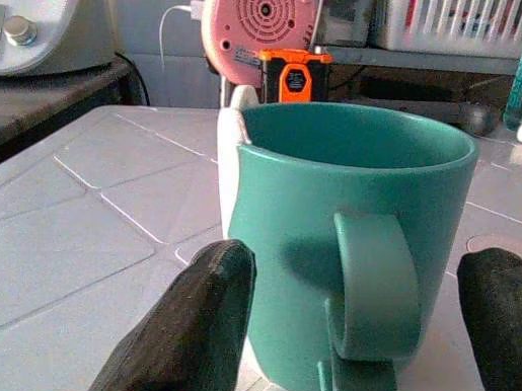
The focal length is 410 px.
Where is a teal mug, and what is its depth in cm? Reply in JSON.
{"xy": [343, 194], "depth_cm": 10.2}
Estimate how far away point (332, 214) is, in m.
0.104
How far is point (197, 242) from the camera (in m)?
0.240
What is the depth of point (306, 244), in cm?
10.8
